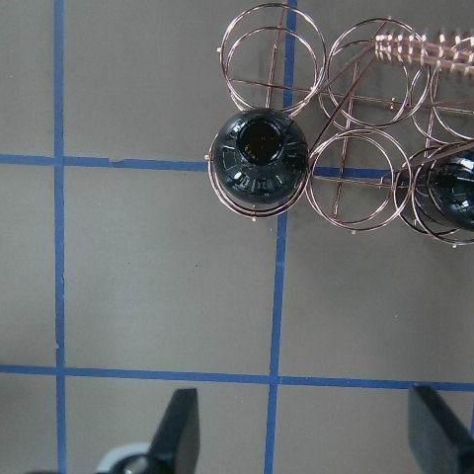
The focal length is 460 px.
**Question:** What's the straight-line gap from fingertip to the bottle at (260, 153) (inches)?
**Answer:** 5.2in

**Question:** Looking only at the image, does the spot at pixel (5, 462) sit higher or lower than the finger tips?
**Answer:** lower

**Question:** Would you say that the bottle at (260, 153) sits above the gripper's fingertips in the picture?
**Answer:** yes

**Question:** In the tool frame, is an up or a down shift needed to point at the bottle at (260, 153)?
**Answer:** up

